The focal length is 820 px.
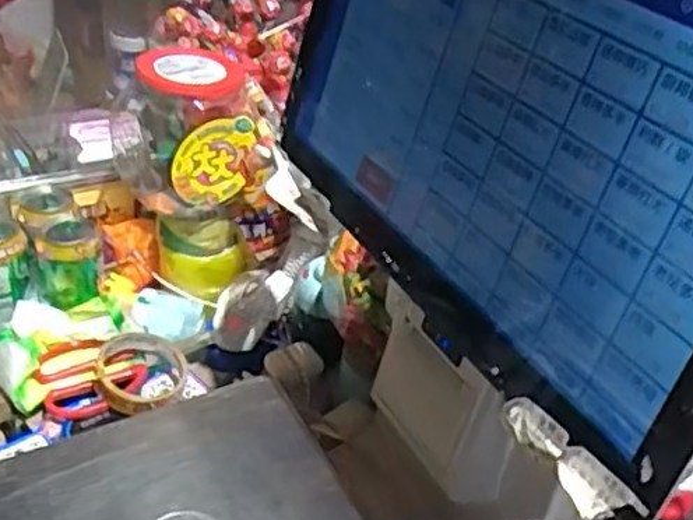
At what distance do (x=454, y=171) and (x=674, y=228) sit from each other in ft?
0.468

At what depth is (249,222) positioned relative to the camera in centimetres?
101.4

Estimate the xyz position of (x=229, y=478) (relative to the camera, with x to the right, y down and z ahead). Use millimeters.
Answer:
(-89, 166, 637)

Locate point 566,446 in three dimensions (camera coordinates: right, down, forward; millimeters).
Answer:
(106, 89, 396)

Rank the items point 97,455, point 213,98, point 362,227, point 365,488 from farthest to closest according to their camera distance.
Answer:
point 213,98 > point 365,488 > point 97,455 > point 362,227

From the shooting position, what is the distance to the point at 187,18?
2.848 ft

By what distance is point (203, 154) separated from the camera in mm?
807

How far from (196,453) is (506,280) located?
33.3 cm

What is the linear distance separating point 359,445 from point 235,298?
22.4 centimetres

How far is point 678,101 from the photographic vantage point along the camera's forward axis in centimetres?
33.8

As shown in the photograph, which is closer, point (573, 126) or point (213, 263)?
point (573, 126)

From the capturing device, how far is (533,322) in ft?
1.352

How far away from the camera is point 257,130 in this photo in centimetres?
83.0

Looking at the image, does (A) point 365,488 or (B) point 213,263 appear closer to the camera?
(A) point 365,488

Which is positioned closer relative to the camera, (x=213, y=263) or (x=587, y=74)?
(x=587, y=74)

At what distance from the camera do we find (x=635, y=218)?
36.2 centimetres

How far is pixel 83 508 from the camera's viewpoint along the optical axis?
0.603m

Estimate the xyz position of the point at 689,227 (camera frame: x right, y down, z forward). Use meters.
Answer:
(0.144, -0.014, 0.339)

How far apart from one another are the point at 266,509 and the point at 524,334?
29.0 centimetres

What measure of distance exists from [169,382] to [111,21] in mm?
686

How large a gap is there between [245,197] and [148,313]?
0.187 m

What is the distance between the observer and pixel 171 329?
870 millimetres

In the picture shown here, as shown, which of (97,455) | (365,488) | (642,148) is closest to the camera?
(642,148)
